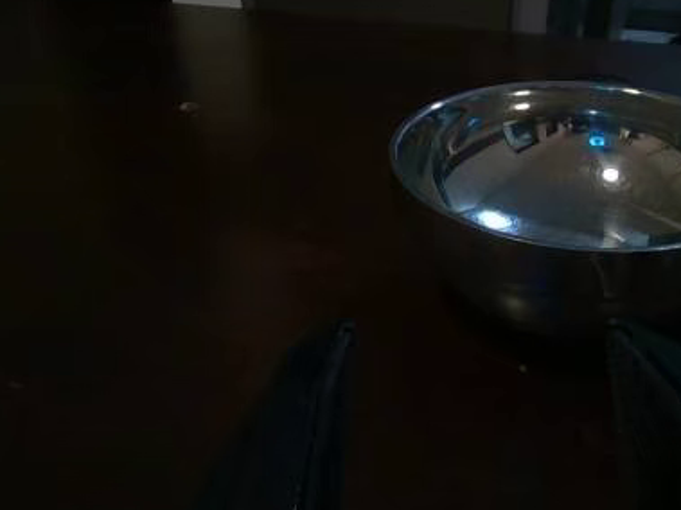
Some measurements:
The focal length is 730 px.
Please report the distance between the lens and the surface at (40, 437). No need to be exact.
276 millimetres.

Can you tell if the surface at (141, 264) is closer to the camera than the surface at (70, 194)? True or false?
True.

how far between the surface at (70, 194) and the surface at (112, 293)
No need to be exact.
114 millimetres.

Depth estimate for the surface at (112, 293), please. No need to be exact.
349 millimetres.

